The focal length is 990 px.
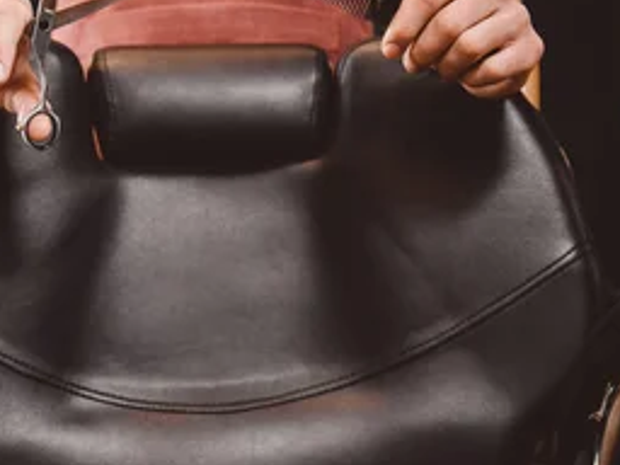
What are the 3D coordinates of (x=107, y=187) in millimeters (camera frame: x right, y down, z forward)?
(-188, -42, 906)

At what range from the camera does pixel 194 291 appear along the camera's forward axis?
35.7 inches

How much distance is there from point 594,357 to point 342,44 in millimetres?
588

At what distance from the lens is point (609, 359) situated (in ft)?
2.44

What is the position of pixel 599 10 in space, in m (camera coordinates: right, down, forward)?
(1.42, -1.09, 5.19)

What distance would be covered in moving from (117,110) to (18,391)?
27 centimetres

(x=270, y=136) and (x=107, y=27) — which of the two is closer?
(x=270, y=136)

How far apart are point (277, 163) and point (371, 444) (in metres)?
0.28

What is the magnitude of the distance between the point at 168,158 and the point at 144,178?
0.10 feet

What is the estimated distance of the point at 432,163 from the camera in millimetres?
900

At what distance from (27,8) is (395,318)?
0.41 metres

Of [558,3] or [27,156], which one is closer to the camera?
[27,156]

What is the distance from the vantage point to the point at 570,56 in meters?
5.16

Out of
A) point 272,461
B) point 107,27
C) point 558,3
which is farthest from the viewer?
point 558,3

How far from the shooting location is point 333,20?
1200mm

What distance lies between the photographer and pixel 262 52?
0.95m

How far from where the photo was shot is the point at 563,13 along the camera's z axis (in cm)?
525

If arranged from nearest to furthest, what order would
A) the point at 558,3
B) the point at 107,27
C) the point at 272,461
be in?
the point at 272,461, the point at 107,27, the point at 558,3

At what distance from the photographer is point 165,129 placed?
91cm

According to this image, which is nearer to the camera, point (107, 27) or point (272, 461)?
point (272, 461)

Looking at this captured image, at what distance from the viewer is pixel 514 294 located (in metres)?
0.86

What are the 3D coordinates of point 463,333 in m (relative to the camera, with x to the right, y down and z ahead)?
(0.13, 0.09, 0.87)

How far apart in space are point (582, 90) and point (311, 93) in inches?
176
